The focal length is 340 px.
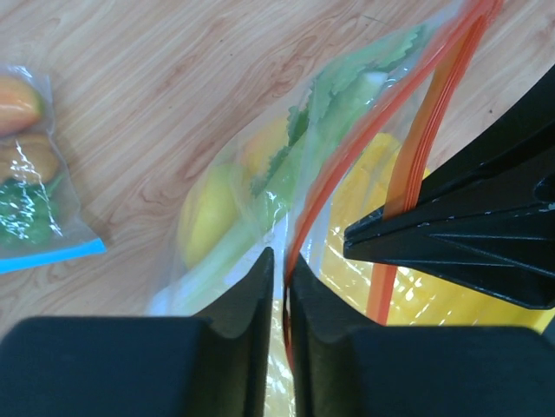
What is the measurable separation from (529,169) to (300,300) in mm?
74

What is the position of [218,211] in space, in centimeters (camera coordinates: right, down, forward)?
(-6.3, 0.1, 33.0)

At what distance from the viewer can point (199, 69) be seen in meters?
0.34

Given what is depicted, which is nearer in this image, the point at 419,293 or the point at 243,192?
the point at 243,192

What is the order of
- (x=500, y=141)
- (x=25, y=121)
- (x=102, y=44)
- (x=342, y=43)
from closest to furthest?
(x=500, y=141)
(x=25, y=121)
(x=102, y=44)
(x=342, y=43)

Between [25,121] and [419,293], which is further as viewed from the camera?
[419,293]

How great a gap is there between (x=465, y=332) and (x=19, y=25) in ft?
1.44

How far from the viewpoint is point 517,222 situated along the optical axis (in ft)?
0.34

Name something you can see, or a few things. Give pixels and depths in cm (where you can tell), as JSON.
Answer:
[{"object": "yellow fruit", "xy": [207, 213], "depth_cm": 32.9}, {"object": "orange fruit", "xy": [261, 143], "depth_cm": 34.8}, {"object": "pale-green stalk", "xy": [334, 99]}]

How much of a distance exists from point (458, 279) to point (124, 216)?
0.980 feet

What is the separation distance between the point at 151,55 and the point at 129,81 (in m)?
0.03

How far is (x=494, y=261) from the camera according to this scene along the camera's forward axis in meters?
0.12

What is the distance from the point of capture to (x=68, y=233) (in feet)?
0.96

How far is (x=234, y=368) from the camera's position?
0.04 meters

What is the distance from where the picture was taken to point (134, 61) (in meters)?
0.34

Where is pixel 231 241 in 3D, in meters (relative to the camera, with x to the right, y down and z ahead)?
(-0.050, 0.030, 0.330)

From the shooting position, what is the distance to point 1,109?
0.891 ft

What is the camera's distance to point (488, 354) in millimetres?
31
